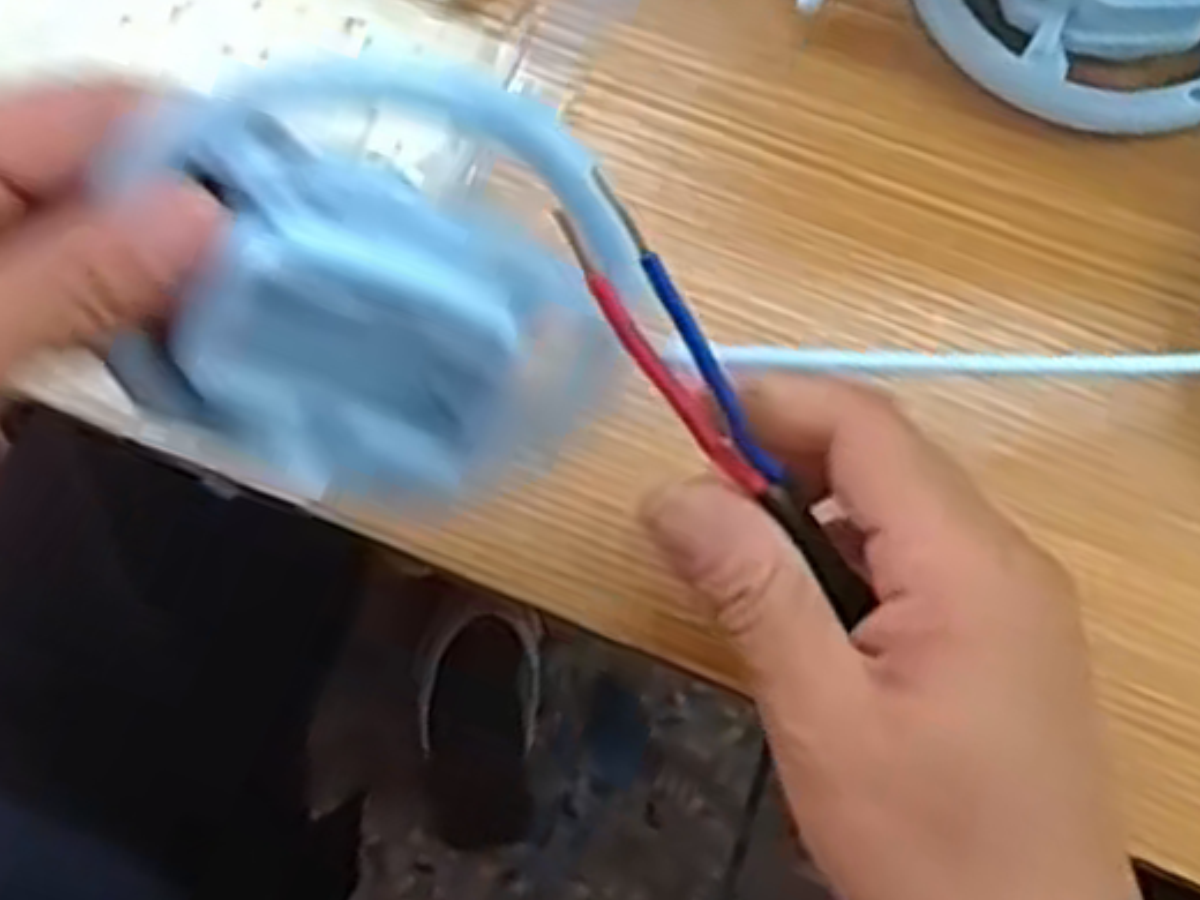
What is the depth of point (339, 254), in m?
0.278
